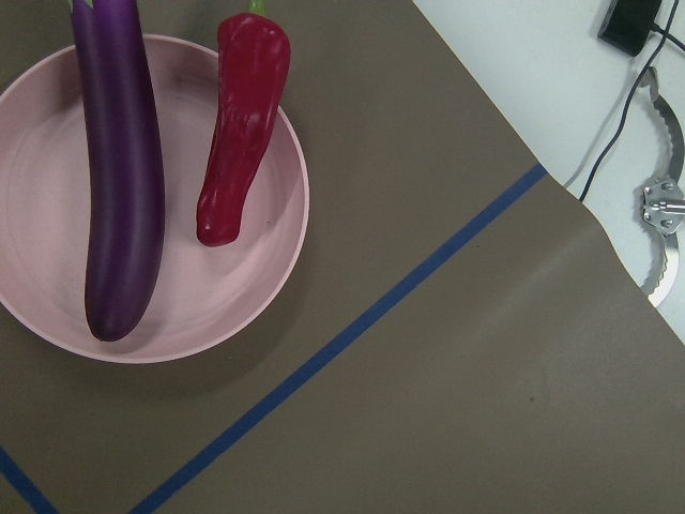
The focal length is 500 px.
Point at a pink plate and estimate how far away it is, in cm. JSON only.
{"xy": [212, 289], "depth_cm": 32.5}
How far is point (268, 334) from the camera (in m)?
0.333
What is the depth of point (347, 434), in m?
0.335
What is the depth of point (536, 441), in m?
0.351
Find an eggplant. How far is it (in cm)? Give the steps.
Position in the image: (122, 127)
Edge pixels: (90, 170), (161, 167)
Apparent size = sqrt((161 - 90)^2 + (170 - 167)^2) = 71 px
True size: about 3.8 cm
Distance = focal length * true size / apparent size = 500 * 3.8 / 71 = 26.8 cm
